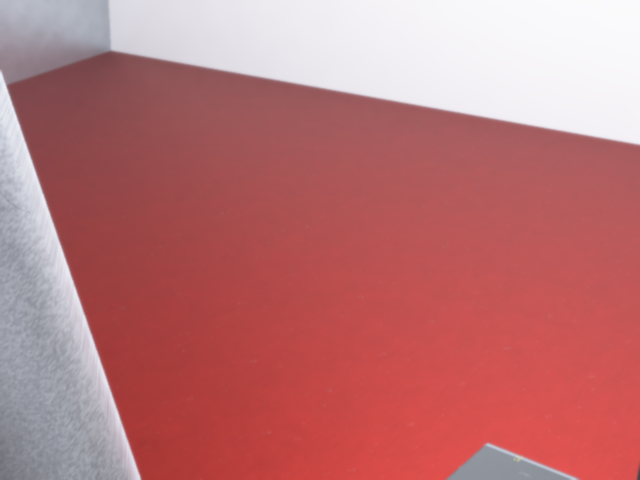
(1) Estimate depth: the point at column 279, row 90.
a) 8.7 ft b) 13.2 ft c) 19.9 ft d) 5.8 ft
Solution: b) 13.2 ft
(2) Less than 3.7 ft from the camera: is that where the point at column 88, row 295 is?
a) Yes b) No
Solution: b) No
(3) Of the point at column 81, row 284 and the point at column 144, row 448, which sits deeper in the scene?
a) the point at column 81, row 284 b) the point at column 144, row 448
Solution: a) the point at column 81, row 284
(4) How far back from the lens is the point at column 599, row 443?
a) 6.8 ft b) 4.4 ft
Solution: a) 6.8 ft
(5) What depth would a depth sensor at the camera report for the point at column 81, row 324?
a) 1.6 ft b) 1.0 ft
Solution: b) 1.0 ft
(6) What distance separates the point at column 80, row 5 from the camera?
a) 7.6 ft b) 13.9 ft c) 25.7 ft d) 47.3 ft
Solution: b) 13.9 ft
